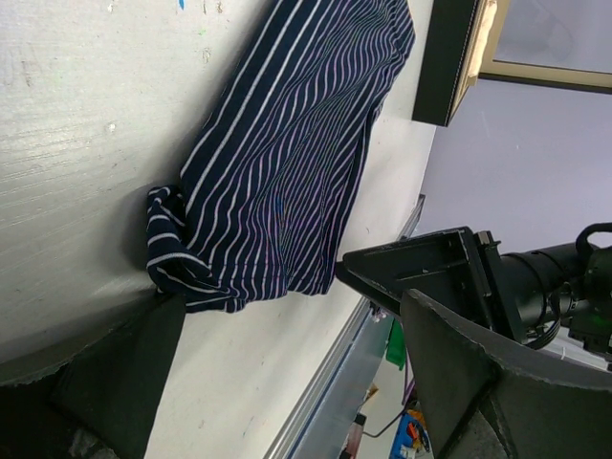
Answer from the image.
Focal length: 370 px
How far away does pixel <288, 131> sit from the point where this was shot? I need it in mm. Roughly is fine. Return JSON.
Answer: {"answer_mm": 174}
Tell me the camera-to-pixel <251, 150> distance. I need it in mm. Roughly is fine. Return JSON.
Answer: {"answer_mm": 148}
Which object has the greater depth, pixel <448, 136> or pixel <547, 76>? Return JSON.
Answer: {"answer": "pixel <448, 136>"}
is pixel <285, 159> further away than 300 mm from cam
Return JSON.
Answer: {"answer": false}
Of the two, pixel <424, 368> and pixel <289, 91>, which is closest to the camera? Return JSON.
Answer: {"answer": "pixel <424, 368>"}
